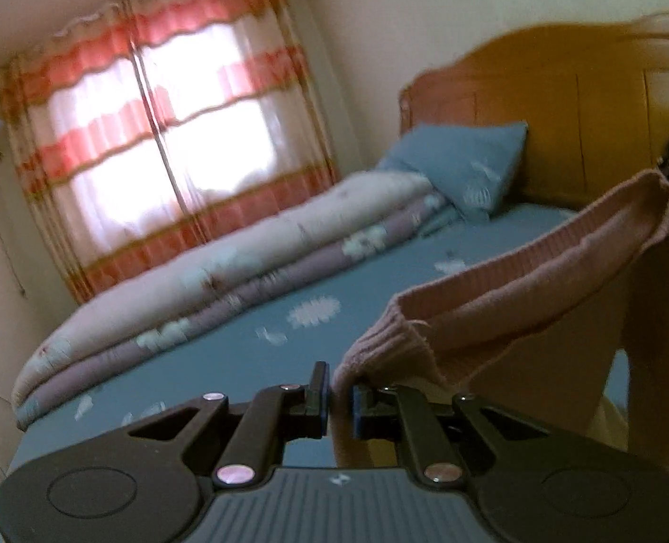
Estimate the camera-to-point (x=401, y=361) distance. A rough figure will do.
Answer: 0.1 metres.
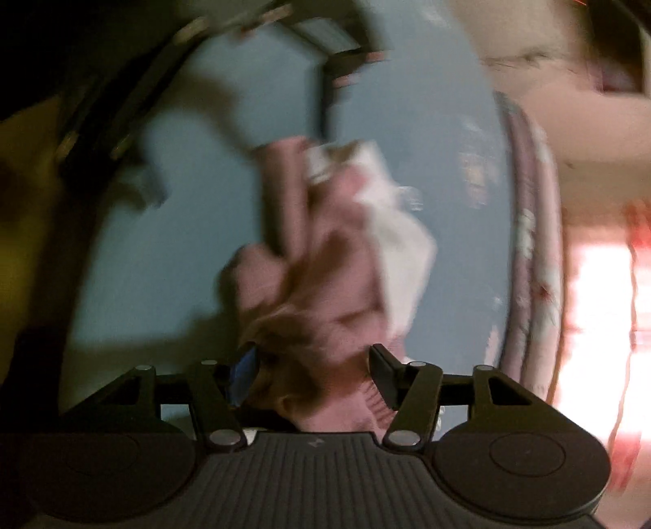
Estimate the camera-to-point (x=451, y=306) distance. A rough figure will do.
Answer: 0.5 metres.
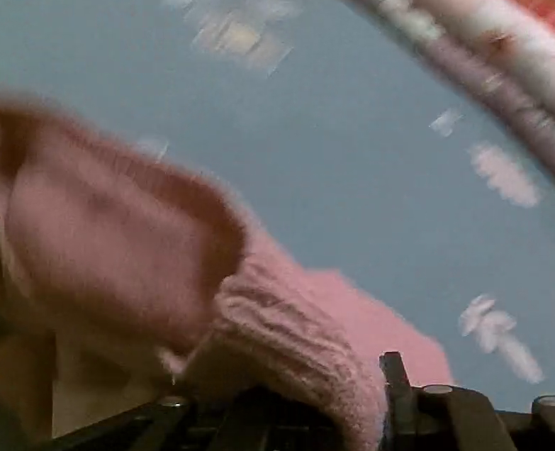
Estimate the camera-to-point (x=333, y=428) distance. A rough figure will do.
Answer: 0.1 metres.
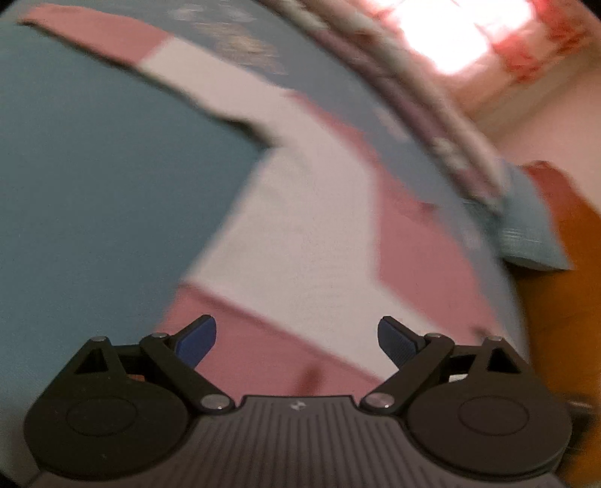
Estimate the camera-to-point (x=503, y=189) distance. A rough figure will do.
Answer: 0.9 metres.
